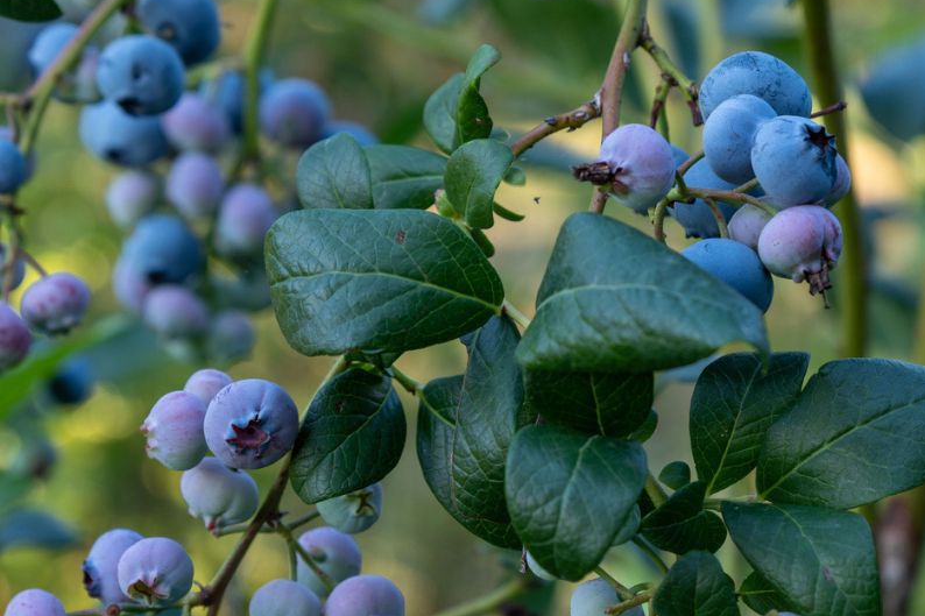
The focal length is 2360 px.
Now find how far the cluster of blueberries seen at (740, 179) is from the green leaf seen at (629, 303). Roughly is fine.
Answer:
4 cm
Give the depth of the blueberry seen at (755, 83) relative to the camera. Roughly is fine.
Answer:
33 cm
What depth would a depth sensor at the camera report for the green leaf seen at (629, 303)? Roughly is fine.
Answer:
29 cm
